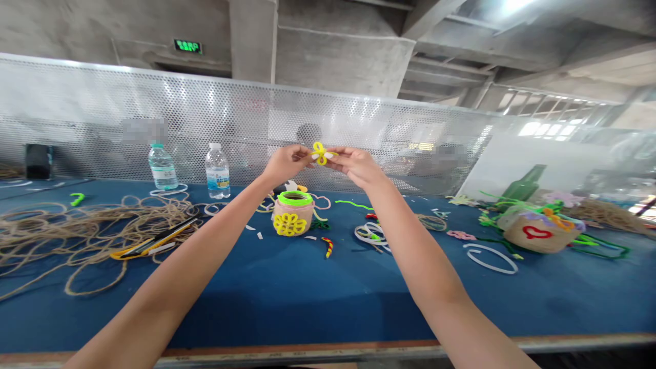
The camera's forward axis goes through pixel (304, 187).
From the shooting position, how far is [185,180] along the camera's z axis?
0.670 metres

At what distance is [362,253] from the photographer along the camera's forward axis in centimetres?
35.1

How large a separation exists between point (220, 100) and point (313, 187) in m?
0.614

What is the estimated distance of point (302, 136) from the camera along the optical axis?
0.695m

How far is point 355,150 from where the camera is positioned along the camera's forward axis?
310 millimetres

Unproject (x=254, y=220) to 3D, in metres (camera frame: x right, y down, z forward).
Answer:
(-0.133, 0.118, 0.437)

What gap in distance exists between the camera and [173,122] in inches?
24.53

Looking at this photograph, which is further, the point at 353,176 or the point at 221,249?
the point at 353,176

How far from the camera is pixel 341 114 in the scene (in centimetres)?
66.3

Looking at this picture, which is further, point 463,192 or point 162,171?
point 463,192

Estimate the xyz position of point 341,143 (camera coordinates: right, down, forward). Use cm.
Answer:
(16.0, -25.2, 71.1)

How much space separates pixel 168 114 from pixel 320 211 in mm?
752

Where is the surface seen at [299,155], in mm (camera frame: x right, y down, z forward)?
(-10, -85, 324)

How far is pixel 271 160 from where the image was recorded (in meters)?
0.280

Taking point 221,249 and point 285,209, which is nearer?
point 221,249

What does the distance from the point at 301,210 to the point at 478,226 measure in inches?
24.64

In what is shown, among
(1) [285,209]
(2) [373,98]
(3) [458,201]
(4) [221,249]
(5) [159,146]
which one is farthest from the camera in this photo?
(3) [458,201]

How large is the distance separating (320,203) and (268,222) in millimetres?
239

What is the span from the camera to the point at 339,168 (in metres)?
0.329

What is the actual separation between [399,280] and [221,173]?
56.4cm

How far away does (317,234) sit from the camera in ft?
1.317

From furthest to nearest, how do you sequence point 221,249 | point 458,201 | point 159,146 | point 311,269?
point 458,201 → point 159,146 → point 311,269 → point 221,249

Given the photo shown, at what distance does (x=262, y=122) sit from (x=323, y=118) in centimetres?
25.2
